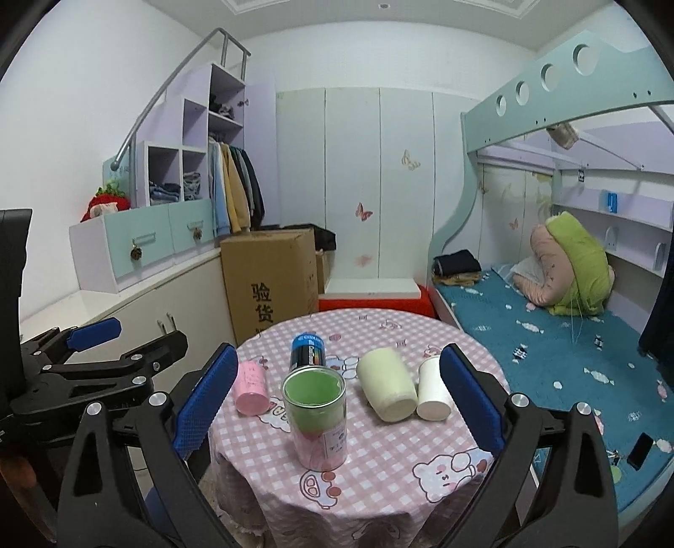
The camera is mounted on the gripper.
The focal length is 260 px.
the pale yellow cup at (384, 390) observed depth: 33.3 cm
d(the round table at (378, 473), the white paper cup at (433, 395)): 13.4 cm
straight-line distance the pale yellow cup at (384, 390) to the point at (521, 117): 125.9 cm
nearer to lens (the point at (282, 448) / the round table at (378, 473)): The round table at (378, 473)
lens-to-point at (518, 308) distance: 121.4 cm
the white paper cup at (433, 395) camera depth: 32.2 cm
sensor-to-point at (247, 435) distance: 31.4 cm
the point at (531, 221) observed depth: 164.2 cm
